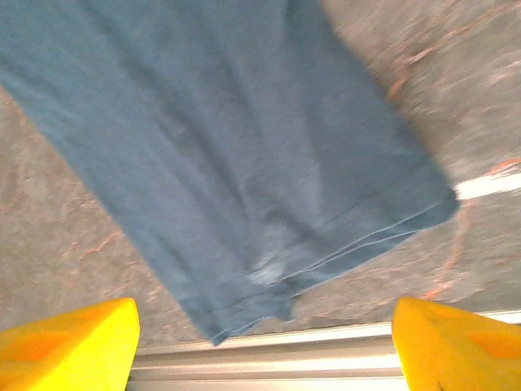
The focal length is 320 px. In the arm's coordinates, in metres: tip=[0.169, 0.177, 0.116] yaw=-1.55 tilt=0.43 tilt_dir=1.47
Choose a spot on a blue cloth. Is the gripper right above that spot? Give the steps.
Blue cloth: pixel (245, 151)
Going straight down, the gripper lands at: (340, 189)
Offset right in the picture ≈ -0.059 m
Offset up in the picture ≈ 0.016 m
Picture right, in the arm's axes = (cos(yaw), sin(yaw)) = (cos(-1.55), sin(-1.55)) = (0.021, -1.000)
Picture up, in the arm's axes = (-sin(yaw), cos(yaw)) = (1.000, 0.021)
Move = offset right × picture right + offset up × picture up = -0.059 × (0.021, -1.000) + 0.016 × (1.000, 0.021) = (0.015, 0.059) m
New position = tip + move = (0.169, 0.177) + (0.015, 0.059) = (0.184, 0.236) m
Length of the move = √(0.015² + 0.059²) = 0.061 m
Lined up (within 0.02 m)? 0.061 ≥ 0.02, so no
